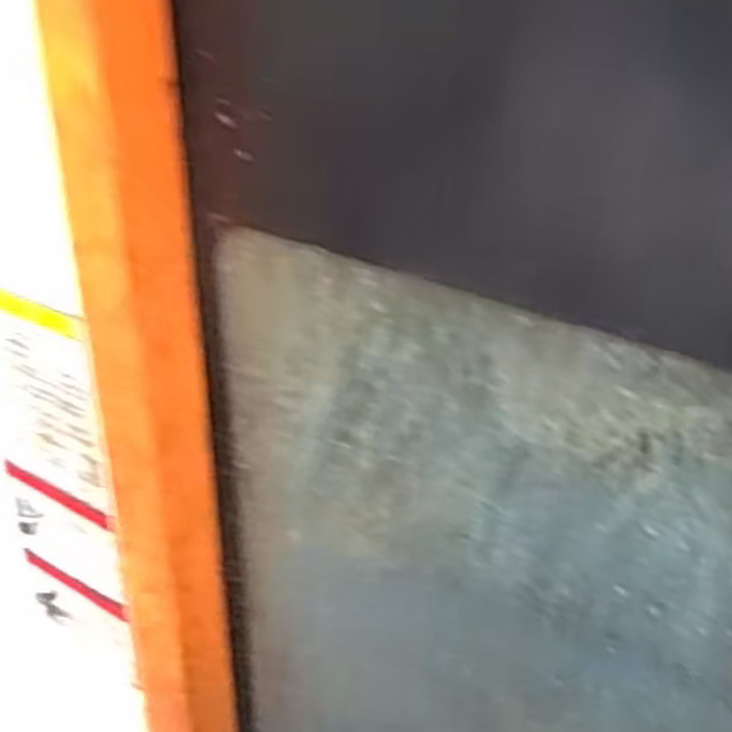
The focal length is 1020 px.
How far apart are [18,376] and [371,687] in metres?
0.36

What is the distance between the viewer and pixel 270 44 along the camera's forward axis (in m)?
0.65

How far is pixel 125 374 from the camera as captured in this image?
694 mm

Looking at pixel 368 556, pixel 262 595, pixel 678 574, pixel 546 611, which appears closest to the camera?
pixel 678 574

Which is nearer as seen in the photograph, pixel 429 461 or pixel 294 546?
pixel 429 461

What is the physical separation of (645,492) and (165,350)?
1.080 ft

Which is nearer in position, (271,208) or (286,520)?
(271,208)

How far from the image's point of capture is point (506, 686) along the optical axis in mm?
670

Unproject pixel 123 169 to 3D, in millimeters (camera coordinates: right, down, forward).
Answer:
(-143, -112, 630)

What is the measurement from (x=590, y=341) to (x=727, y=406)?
0.08m

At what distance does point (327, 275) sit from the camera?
0.64m

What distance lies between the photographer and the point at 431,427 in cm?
63.3

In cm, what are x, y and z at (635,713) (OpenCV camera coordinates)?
(16.8, 21.6, 61.1)

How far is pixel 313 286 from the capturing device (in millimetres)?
648

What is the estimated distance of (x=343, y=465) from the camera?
0.69 meters

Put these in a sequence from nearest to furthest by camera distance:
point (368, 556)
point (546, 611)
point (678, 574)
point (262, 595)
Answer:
point (678, 574), point (546, 611), point (368, 556), point (262, 595)

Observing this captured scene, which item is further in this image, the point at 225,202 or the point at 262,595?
the point at 262,595

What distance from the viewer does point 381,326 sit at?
62.8 cm

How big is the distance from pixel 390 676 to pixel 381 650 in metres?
0.02

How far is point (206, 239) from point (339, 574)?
0.824 feet

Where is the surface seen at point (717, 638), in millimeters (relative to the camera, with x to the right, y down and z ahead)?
(195, 151, 549)

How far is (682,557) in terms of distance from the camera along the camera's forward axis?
544 mm

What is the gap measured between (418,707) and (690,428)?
33.6 cm
